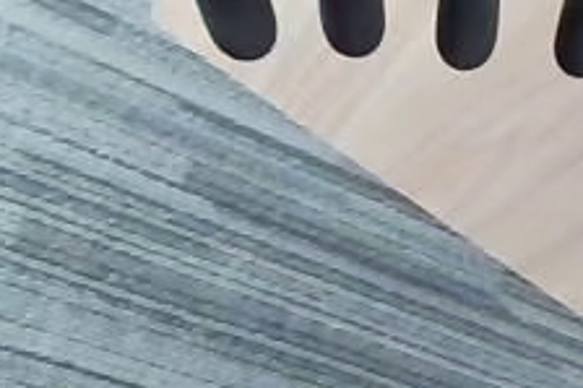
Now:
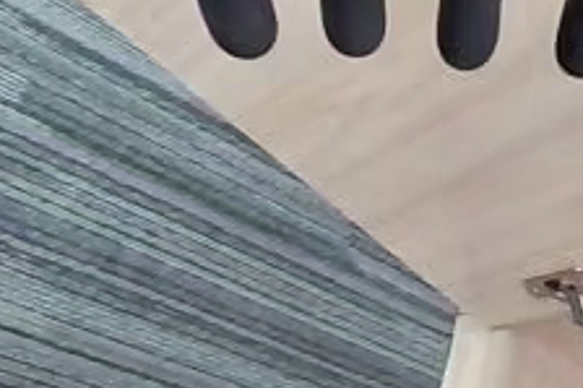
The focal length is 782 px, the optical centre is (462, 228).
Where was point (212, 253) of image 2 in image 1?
[370, 312]
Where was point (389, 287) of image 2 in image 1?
[548, 333]
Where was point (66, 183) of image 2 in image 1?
[231, 255]
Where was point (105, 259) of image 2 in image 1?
[272, 326]
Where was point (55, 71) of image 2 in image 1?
[213, 150]
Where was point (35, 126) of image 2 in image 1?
[199, 203]
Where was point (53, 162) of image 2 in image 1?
[218, 236]
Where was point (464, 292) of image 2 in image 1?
out of view
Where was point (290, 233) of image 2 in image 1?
[444, 285]
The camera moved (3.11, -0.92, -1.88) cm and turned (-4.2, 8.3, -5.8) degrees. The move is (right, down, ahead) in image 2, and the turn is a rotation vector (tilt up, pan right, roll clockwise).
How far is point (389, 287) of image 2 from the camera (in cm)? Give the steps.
Match in image 1: (548, 333)
Lens distortion: small
With the camera's turn undone = (548, 333) rotated by (4.2, -8.3, 5.8) degrees = (426, 277)
Shift in x = 426 - 389 = 37 px
Pixels from centre = 426 - 462 = -36 px
Depth = (focal length × move right - pixels from centre × move ahead) / shift = (782 × 3.11 - (-36) × (-1.88)) / 37 = (2432.02 - 67.68) / 37 = 2364.34 / 37 = 63.9 cm
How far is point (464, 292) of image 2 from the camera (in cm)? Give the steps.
Match in image 1: out of view, so can't triangulate
Depth by eye ≈ 58.4 cm
